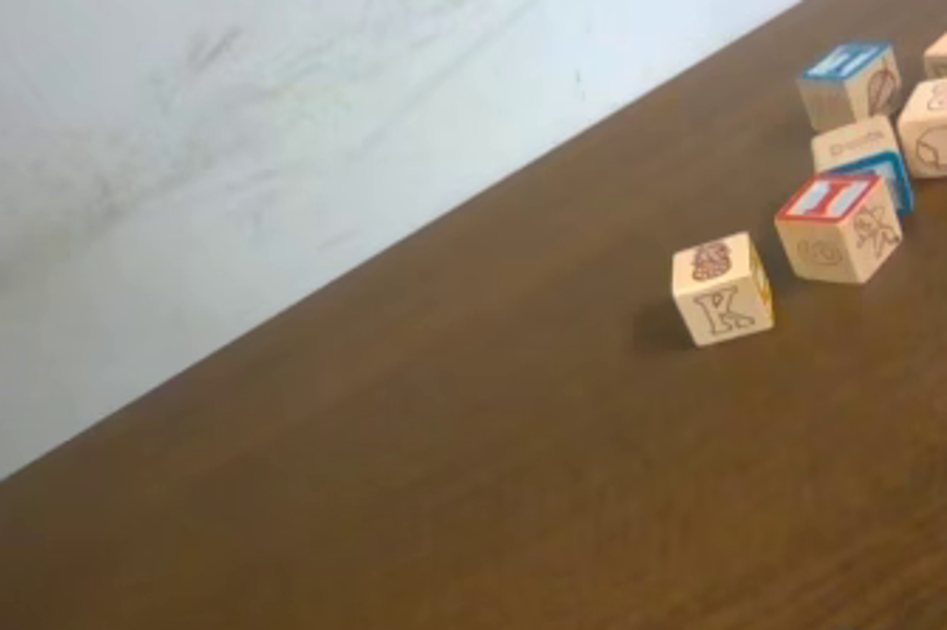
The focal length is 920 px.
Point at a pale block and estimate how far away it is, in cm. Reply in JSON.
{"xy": [716, 275], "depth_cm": 35.6}
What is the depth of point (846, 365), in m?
0.33
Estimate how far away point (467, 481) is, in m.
0.39
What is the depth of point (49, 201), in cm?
59.0
